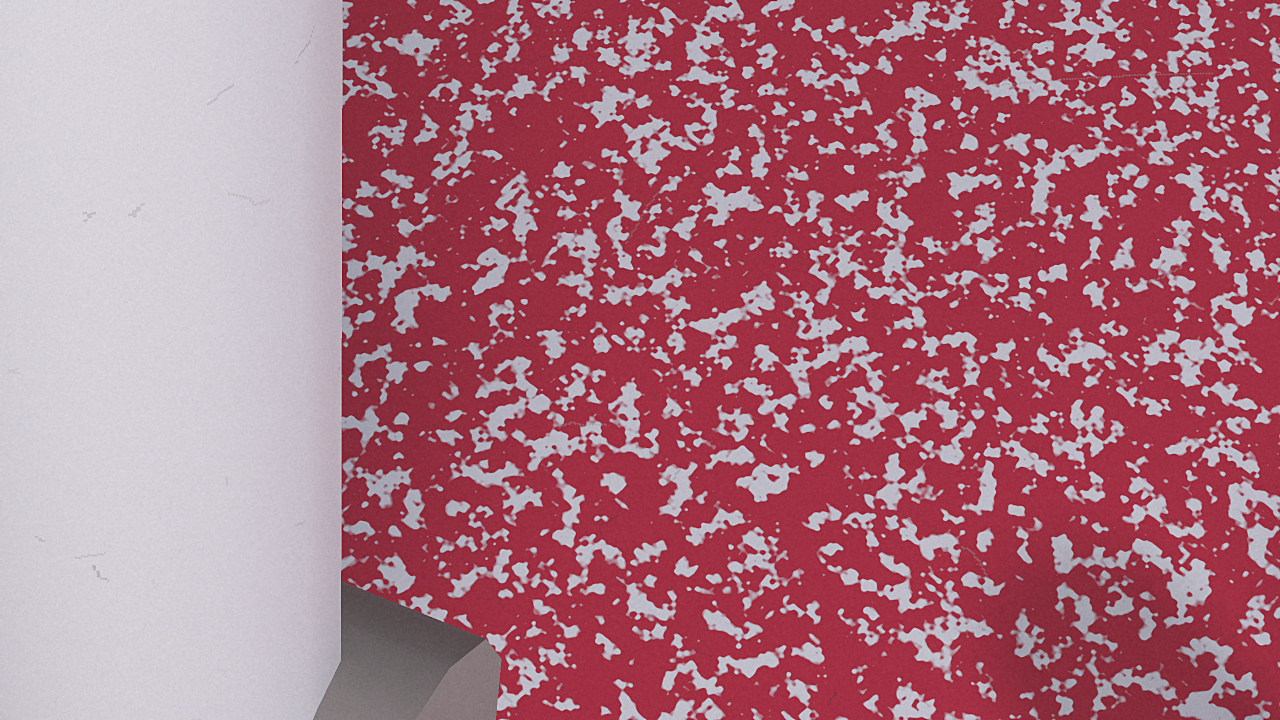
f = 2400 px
Operator: i need the depth for the spot at pixel (733, 103)
Measure in centimeters. Just the number.
Robot: 71.7
Operator: What is the direct line distance between the spot at pixel (393, 329) and the spot at pixel (52, 514) in centimeters? Just the number.
Robot: 38.2
Operator: In terms of depth, which comes first from the camera: the spot at pixel (731, 245) or the spot at pixel (18, 495)?
Robot: spot at pixel (18, 495)
Operator: Report the point-to-point distance between the spot at pixel (733, 103) and the spot at pixel (731, 245). Measure in centimeters. Just the number.
Robot: 5.0
